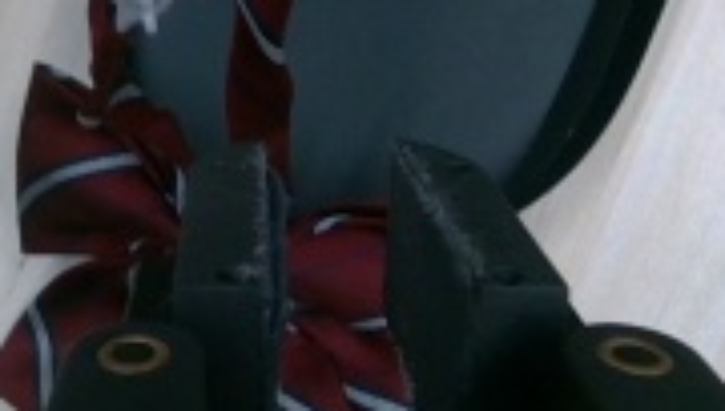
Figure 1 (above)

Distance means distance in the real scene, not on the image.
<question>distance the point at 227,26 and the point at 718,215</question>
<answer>Just about 6.1in.</answer>
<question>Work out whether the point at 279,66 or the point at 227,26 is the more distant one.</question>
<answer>The point at 227,26 is the farther one.</answer>
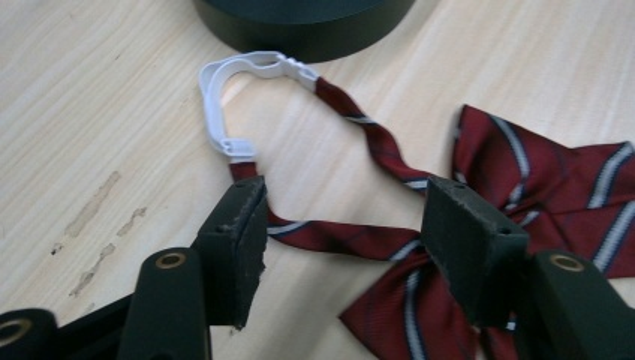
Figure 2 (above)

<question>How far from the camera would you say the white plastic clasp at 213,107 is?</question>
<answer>Estimated at 7.0in.</answer>
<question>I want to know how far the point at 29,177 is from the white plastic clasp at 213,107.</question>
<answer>Around 4.3in, point to point.</answer>
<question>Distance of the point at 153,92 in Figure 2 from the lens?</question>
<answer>That's 7.5in.</answer>
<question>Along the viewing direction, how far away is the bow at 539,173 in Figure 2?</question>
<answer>5.8in, roughly.</answer>
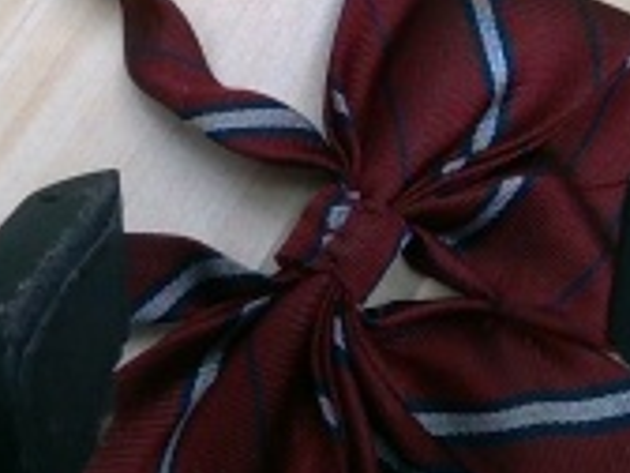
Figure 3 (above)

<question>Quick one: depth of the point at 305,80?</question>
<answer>Somewhere near 6.1in.</answer>
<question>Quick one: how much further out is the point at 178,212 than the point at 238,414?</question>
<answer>by 0.8in</answer>
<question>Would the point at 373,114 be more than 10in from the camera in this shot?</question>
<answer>no</answer>
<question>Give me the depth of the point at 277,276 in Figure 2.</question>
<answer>Maybe 6.0in.</answer>
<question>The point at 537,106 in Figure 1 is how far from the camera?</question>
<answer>It's 10.4in away.</answer>
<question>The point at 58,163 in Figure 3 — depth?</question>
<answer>6.0in or so.</answer>
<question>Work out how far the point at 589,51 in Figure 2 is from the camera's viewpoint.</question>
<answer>I'd estimate 7.1in.</answer>
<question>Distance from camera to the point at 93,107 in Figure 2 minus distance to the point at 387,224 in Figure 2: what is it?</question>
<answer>Roughly 1.3in.</answer>
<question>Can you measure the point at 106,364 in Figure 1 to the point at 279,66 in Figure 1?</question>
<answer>roughly 4.3in</answer>
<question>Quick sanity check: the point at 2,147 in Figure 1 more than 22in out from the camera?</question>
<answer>no</answer>
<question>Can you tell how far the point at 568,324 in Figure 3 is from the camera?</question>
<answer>Close to 5.3in.</answer>
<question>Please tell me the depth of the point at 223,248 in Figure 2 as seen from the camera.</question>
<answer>About 2.8in from the camera.</answer>
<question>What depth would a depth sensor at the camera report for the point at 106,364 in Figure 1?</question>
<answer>The camera is 2.8in from the point at 106,364 in Figure 1.</answer>
